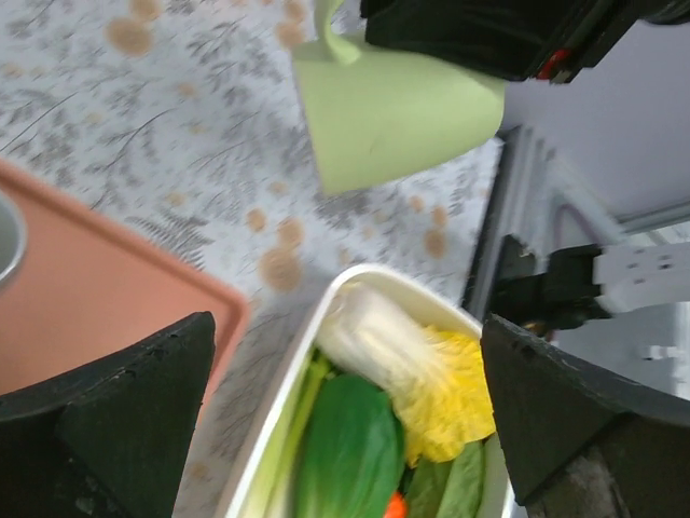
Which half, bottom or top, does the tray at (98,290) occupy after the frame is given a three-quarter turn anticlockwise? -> top
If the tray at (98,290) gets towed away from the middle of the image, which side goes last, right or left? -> right
